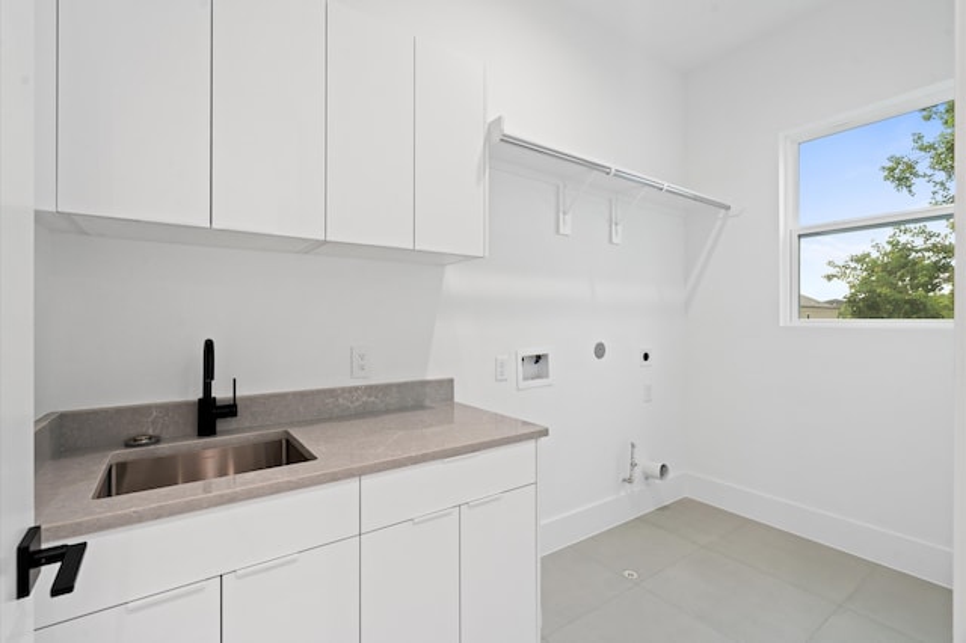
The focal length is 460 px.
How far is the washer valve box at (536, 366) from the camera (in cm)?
243.4
